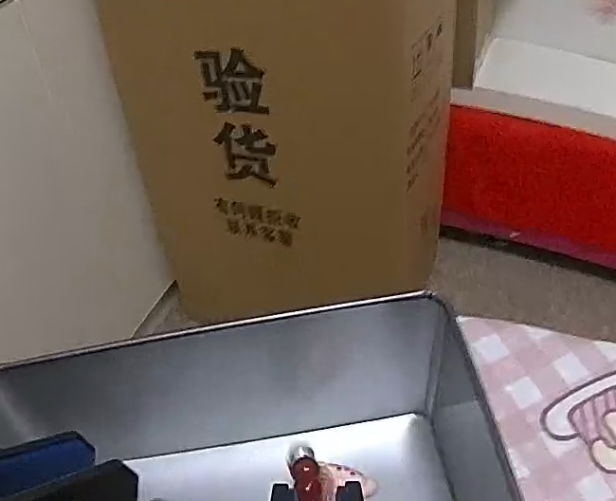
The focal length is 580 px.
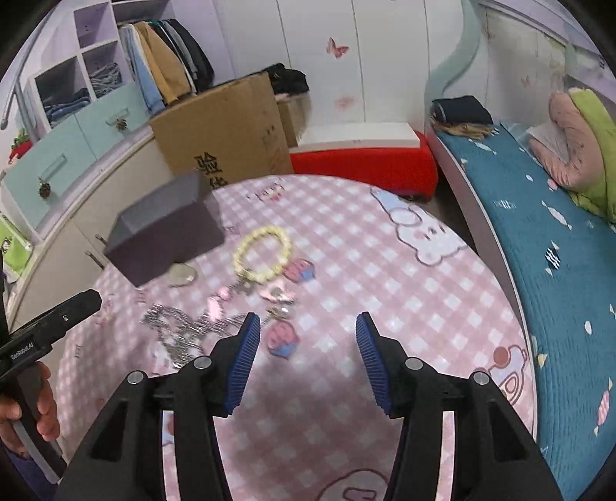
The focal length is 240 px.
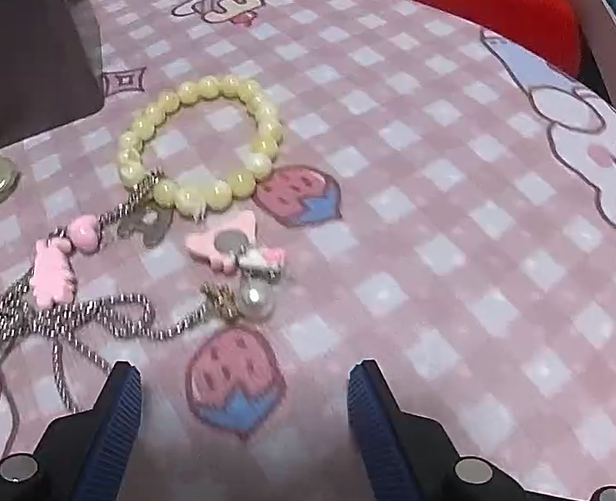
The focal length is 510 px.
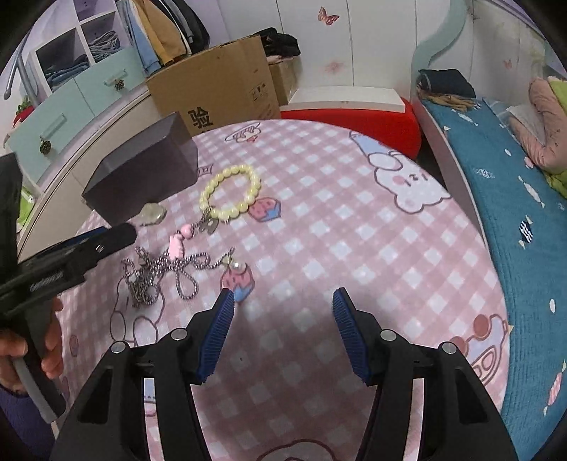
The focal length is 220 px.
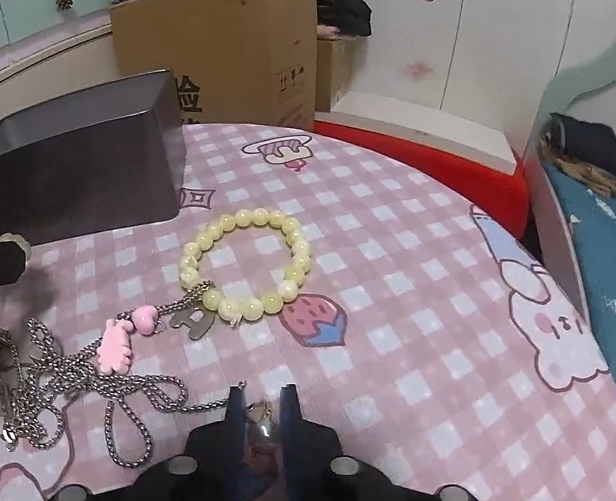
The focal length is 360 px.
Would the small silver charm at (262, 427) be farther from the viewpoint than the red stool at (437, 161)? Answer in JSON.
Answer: {"result": false}
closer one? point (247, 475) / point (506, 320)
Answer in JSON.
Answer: {"result": "point (247, 475)"}
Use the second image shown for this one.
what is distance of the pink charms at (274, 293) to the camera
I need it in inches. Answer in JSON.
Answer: {"result_in": 8.2}
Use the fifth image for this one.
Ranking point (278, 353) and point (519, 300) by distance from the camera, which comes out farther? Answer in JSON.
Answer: {"result": "point (519, 300)"}
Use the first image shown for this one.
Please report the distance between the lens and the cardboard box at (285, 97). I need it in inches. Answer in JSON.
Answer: {"result_in": 30.0}
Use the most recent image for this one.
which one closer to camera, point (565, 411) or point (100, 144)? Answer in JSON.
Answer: {"result": "point (565, 411)"}
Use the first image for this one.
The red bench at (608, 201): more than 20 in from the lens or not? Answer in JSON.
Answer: {"result": true}
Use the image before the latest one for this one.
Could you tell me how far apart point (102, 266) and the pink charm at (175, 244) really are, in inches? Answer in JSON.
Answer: {"result_in": 5.0}
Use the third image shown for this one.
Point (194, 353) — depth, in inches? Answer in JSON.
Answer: {"result_in": 5.4}
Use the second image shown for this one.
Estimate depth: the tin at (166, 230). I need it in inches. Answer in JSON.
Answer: {"result_in": 8.6}
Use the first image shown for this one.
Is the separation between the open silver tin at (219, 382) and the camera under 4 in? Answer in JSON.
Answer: {"result": false}
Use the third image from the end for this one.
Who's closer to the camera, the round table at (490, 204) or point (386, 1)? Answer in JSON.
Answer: {"result": "round table at (490, 204)"}
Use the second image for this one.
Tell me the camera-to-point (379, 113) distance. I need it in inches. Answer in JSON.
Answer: {"result_in": 46.9}
